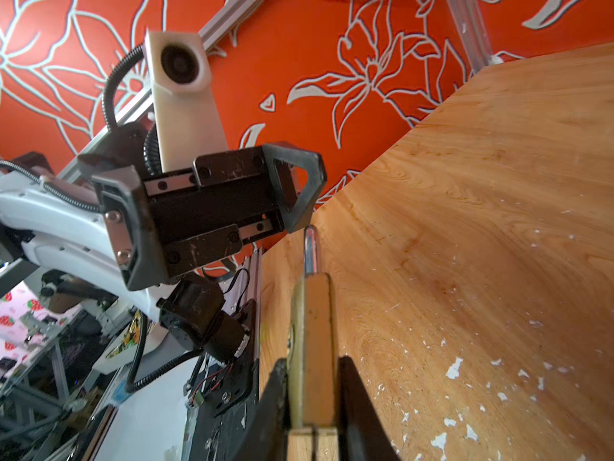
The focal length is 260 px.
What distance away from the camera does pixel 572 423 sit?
0.17m

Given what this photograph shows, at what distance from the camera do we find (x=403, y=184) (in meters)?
0.48

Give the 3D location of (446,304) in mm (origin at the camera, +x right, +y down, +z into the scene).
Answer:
(149, 73, 272)

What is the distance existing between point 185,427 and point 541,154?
2.046 feet

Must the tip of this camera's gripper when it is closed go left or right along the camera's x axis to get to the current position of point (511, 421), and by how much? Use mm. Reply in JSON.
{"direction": "right", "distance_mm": 144}

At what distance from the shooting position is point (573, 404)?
0.557ft

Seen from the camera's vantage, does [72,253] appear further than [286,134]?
No

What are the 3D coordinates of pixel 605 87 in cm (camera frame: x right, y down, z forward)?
(39.5, -17.7, 32.5)

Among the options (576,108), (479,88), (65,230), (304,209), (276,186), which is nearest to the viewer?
(304,209)

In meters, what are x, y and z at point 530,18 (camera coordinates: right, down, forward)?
(0.440, -0.389, 0.482)

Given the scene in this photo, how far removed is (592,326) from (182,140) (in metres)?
0.32

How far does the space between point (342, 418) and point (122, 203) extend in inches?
5.32

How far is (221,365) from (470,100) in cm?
68.6

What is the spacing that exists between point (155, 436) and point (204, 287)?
0.841ft

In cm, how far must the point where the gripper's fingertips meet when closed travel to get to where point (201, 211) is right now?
13.3

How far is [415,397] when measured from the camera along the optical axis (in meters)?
0.23

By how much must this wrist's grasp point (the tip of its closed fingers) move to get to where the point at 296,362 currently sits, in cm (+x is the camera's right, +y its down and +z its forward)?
(-0.5, -1.3, -2.3)

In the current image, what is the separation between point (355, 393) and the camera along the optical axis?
6.8cm

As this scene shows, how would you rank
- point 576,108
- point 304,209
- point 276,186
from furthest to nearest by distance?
point 576,108, point 276,186, point 304,209

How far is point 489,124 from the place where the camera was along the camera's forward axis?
0.44m

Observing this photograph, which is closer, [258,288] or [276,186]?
[276,186]

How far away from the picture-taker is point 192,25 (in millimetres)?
533

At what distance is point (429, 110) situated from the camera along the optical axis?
66.8 cm

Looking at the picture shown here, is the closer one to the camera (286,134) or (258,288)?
(258,288)

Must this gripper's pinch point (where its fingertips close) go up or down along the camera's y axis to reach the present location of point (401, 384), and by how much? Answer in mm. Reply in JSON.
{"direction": "down", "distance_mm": 90}

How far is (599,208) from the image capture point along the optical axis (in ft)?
0.77

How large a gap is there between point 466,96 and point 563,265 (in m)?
0.48
